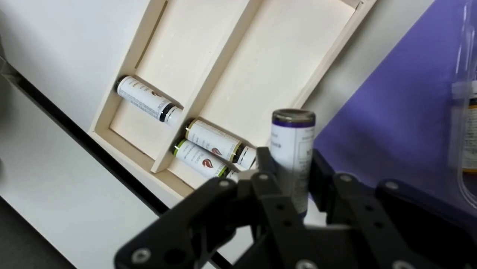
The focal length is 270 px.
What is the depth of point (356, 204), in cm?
10.0
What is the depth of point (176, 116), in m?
0.289
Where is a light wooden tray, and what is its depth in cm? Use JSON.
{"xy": [236, 56], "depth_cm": 28.4}
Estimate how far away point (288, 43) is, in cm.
26.9
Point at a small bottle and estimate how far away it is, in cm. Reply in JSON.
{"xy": [133, 90], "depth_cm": 29.1}
